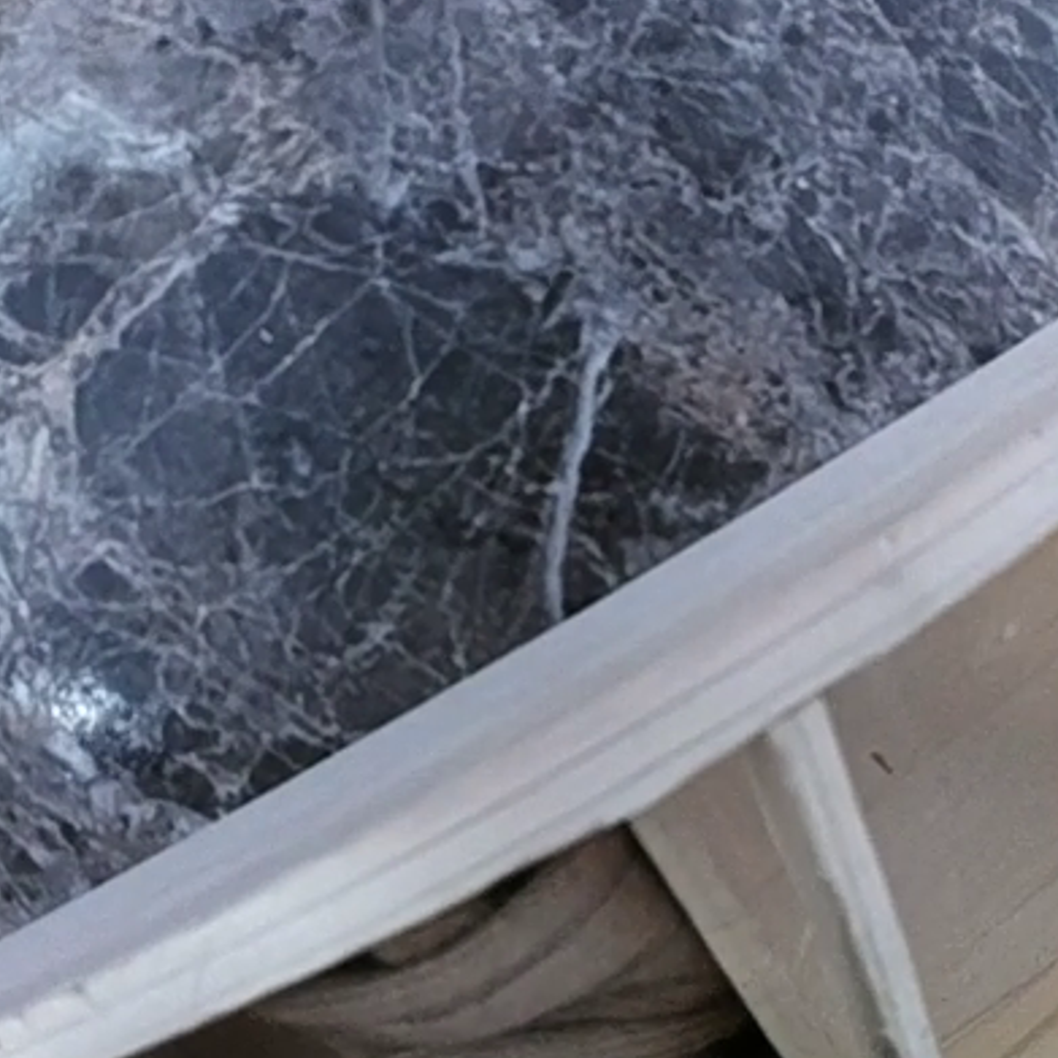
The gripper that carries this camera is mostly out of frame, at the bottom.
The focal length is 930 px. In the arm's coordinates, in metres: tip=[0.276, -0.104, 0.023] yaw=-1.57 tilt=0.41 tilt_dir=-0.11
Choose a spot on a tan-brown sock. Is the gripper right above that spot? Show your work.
Tan-brown sock: at (553, 1010)
Spot straight below the gripper: (571, 1023)
Offset right in the image ≈ -0.003 m
Offset up in the image ≈ 0.014 m
Image right, in the arm's axes = (cos(yaw), sin(yaw)) = (cos(-1.57), sin(-1.57)) = (0.001, -1.000)
Image up, in the arm's axes = (-sin(yaw), cos(yaw)) = (1.000, 0.001)
Move = offset right × image right + offset up × image up = -0.003 × (0.001, -1.000) + 0.014 × (1.000, 0.001) = (0.014, 0.003) m
Goal = tip + move = (0.276, -0.104) + (0.014, 0.003) = (0.290, -0.101) m
Length of the move = √(0.014² + 0.003²) = 0.014 m
Lined up (within 0.02 m)? 0.014 < 0.02, so yes
